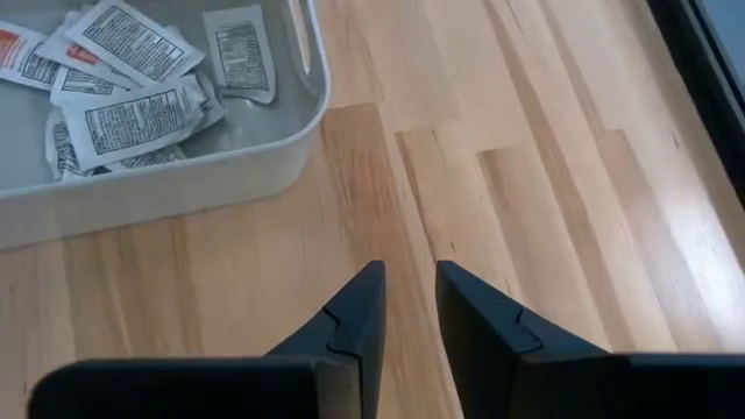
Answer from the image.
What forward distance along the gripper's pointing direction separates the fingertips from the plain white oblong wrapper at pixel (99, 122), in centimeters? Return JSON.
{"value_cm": 8.7}
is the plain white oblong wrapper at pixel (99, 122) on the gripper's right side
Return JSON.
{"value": false}
